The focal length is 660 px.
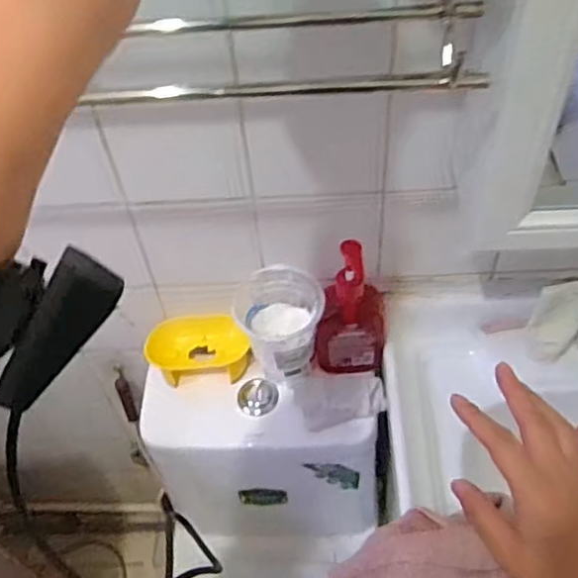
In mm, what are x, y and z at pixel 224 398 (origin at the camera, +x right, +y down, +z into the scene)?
(-96, 161, 963)

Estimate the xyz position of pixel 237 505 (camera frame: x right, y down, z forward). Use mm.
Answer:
(-87, 361, 1085)

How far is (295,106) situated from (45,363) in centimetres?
49.9

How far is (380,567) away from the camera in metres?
0.72

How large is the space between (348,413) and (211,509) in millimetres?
340

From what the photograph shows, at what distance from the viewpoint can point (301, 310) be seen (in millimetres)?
946

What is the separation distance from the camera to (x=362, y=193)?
797mm

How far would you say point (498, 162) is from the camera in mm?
612

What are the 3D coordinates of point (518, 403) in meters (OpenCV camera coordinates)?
(0.166, 0.083, 0.480)

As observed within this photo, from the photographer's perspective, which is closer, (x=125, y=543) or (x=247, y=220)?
(x=247, y=220)

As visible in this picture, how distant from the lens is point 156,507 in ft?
5.02

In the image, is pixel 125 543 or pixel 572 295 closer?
pixel 572 295

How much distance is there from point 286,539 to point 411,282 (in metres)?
0.47

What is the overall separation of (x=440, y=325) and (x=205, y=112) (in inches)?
17.84

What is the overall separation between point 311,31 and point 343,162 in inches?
6.53

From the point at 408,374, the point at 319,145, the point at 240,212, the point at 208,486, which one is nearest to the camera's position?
the point at 319,145

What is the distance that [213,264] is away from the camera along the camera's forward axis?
0.90 m

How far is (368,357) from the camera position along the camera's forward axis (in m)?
0.94

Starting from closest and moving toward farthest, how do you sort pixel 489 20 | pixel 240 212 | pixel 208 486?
pixel 489 20
pixel 240 212
pixel 208 486

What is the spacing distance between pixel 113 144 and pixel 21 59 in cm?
53.9

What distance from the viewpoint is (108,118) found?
72.1 centimetres

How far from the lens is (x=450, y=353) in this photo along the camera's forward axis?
0.96 meters

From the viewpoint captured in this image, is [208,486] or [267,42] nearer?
[267,42]
